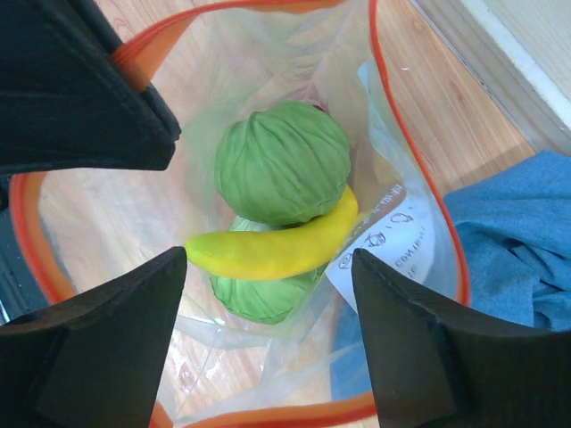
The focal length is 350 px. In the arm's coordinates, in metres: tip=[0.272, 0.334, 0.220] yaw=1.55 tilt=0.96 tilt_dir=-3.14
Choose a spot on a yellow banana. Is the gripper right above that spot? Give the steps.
Yellow banana: at (277, 245)
Where the gripper would land: (276, 252)
Error right in the picture ~ 0.001 m
Error up in the picture ~ 0.005 m
Picture right, in the arm's axes = (cos(yaw), sin(yaw)) = (cos(1.55), sin(1.55)) = (0.021, 1.000)
Picture up, in the arm's axes = (-sin(yaw), cos(yaw)) = (-1.000, 0.021)
Move = error right * picture right + error up * picture up = 0.001 * (0.021, 1.000) + 0.005 * (-1.000, 0.021) = (-0.005, 0.001) m
New position = tip + move = (0.272, 0.334) + (-0.005, 0.001) = (0.267, 0.335) m
Length of the move = sqrt((-0.005)**2 + 0.001**2) = 0.005 m
Lined up (within 0.02 m)? 0.005 < 0.02, so yes
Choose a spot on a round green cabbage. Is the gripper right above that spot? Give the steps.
Round green cabbage: at (281, 160)
Where the gripper would land: (276, 252)
Error right in the picture ~ 0.003 m
Error up in the picture ~ 0.056 m
Picture right, in the arm's axes = (cos(yaw), sin(yaw)) = (cos(1.55), sin(1.55)) = (0.021, 1.000)
Picture up, in the arm's axes = (-sin(yaw), cos(yaw)) = (-1.000, 0.021)
Move = error right * picture right + error up * picture up = 0.003 * (0.021, 1.000) + 0.056 * (-1.000, 0.021) = (-0.056, 0.004) m
New position = tip + move = (0.272, 0.334) + (-0.056, 0.004) = (0.216, 0.338) m
Length of the move = sqrt((-0.056)**2 + 0.004**2) = 0.056 m
Lined up (within 0.02 m)? 0.056 >= 0.02, so no
